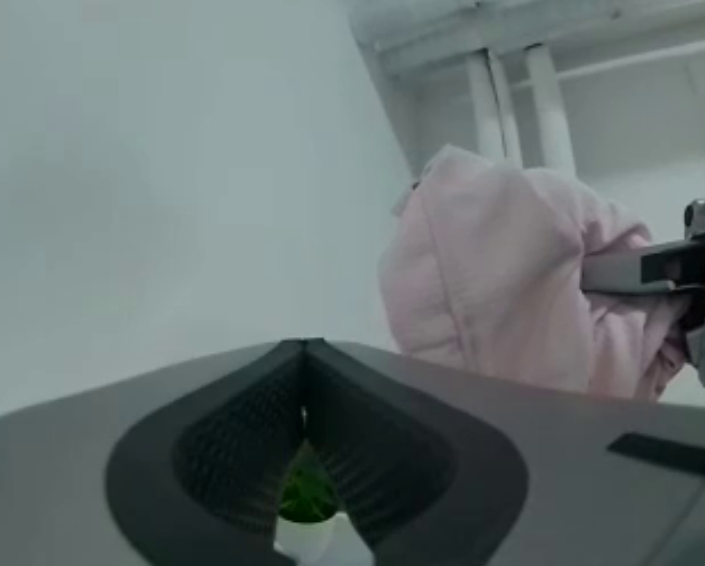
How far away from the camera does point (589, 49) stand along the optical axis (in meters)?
1.010

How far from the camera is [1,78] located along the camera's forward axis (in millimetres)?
224

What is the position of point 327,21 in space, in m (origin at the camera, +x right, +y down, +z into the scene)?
(-0.052, -0.723, 0.781)

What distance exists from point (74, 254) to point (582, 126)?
149.1 cm

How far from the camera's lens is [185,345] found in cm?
50.1

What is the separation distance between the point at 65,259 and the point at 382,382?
0.427m

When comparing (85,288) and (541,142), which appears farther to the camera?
(541,142)

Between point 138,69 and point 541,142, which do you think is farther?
point 541,142

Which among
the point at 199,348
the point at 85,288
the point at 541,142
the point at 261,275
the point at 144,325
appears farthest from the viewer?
the point at 541,142

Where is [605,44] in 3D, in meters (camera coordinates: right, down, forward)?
(1.008, -0.801, 0.972)

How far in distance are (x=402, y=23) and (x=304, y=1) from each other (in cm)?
33.8

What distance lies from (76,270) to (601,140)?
149.5 cm

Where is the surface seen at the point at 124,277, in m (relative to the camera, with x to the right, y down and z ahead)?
(-0.298, 0.008, 0.408)

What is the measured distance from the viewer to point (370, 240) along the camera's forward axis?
990 millimetres

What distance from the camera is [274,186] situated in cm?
64.2

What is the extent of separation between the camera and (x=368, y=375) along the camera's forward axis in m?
0.094

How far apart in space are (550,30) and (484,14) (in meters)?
0.219

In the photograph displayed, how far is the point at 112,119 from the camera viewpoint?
356mm

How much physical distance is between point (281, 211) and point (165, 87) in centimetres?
32.4

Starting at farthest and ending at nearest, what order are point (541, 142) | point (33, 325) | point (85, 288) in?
point (541, 142) > point (85, 288) > point (33, 325)

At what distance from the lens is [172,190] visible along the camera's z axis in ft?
1.486

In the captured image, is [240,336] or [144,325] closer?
[144,325]

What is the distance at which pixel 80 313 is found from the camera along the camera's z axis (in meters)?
0.363
